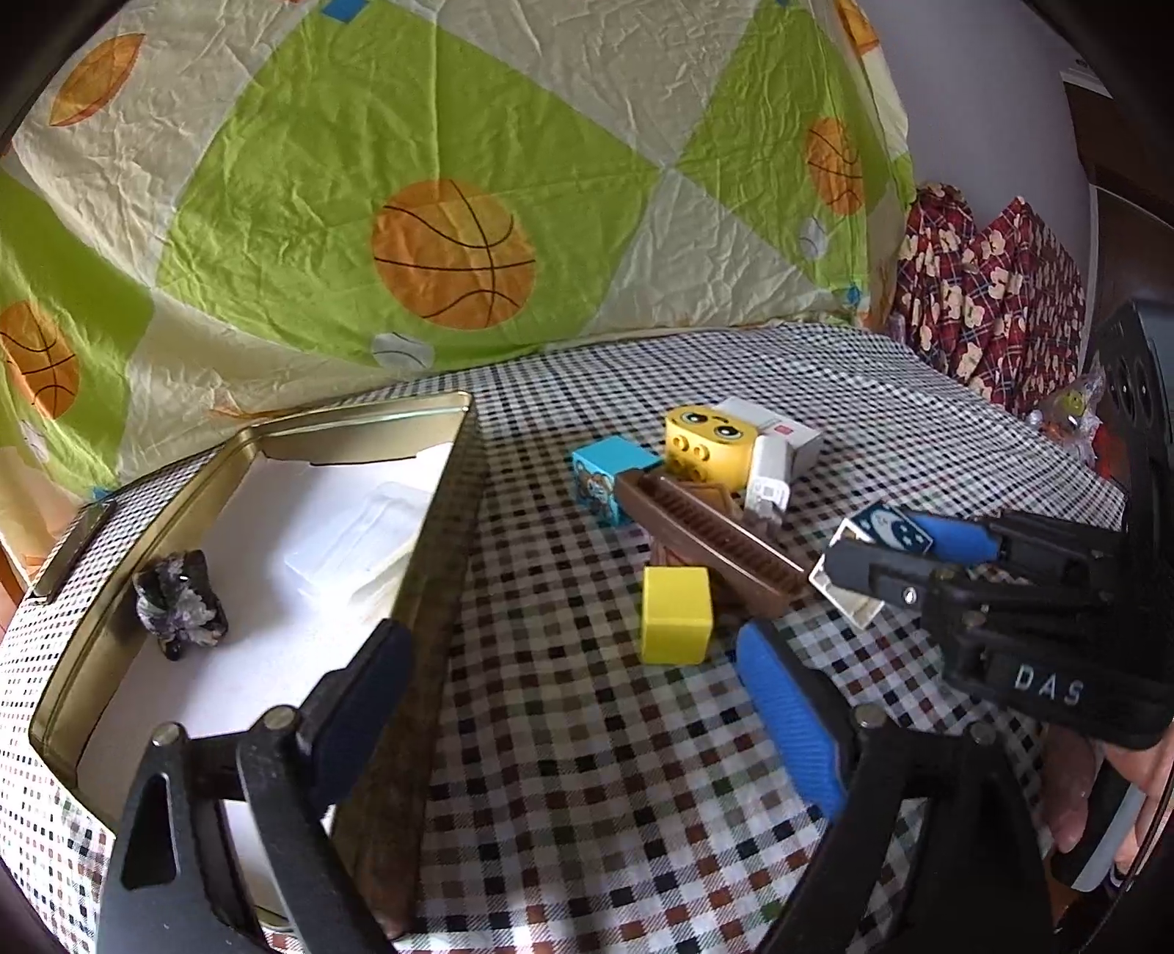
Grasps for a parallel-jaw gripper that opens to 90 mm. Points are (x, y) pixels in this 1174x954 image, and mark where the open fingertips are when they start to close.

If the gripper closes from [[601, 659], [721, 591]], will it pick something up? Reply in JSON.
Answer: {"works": false, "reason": "blocked"}

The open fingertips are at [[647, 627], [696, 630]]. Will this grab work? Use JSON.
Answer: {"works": false, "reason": "too_narrow"}

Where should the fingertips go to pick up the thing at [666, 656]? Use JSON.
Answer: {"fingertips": [[613, 625], [729, 630]]}

